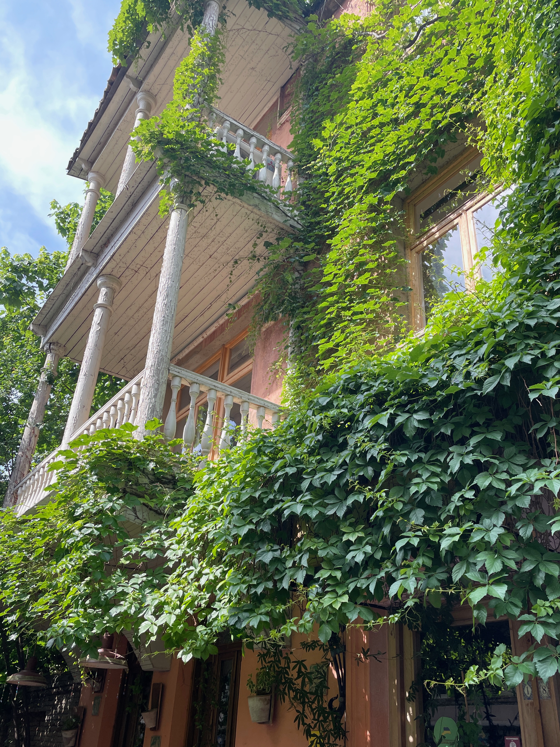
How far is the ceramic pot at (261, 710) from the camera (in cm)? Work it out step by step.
Opposite edges: (259, 695), (259, 723)
Real span ≈ 24.9 cm
Span in pixels = 723 − 695 = 28 px
Focal length ≈ 600 px
Depth = focal length × real span / span in pixels = 600 × 24.9 / 28 = 533.6 cm
